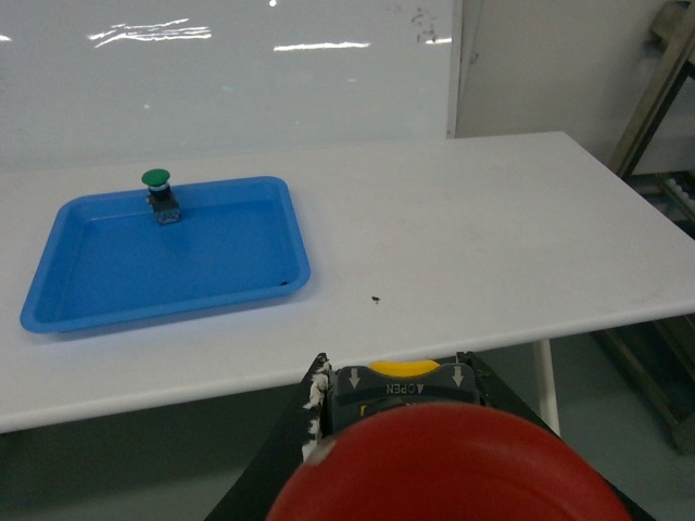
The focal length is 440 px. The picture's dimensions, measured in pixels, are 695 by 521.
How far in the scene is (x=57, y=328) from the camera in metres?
0.471

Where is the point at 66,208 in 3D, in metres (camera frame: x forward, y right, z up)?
(0.617, -0.413, 0.089)

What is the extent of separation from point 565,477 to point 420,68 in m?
0.882

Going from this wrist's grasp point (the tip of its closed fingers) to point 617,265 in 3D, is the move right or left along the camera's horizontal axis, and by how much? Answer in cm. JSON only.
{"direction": "right", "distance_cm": 37.2}

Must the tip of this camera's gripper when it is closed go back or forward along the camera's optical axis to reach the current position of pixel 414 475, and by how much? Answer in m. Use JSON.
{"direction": "back", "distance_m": 0.038}

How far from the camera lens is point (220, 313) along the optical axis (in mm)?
535

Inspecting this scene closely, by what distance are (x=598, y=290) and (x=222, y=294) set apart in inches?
19.91

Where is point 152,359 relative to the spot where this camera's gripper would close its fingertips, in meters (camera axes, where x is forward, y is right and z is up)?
(0.385, -0.237, -0.076)

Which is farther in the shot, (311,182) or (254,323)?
(311,182)

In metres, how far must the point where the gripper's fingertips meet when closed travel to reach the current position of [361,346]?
0.415

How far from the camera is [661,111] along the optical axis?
1.142 m

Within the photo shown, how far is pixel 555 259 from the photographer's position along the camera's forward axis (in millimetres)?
642

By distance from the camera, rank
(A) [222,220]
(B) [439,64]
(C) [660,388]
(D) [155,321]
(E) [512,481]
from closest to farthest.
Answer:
(E) [512,481] < (D) [155,321] < (A) [222,220] < (B) [439,64] < (C) [660,388]

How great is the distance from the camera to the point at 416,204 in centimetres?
72.1

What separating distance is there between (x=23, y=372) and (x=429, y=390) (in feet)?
1.759

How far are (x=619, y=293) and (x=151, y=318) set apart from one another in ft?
2.007

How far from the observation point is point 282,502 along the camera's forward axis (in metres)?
0.061

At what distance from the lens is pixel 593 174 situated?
32.35 inches

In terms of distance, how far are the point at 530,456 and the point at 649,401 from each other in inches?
59.46

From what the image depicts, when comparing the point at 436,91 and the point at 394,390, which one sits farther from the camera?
the point at 436,91

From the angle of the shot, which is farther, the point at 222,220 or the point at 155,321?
the point at 222,220

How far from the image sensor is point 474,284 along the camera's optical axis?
23.47 inches

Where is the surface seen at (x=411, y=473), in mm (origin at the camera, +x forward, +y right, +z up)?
(63, 8, -29)

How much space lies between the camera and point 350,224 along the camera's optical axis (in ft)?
2.201

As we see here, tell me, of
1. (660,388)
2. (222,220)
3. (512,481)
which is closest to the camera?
(512,481)

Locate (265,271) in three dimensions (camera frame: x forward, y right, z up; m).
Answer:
(0.586, -0.124, -0.001)

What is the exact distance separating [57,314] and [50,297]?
0.021 m
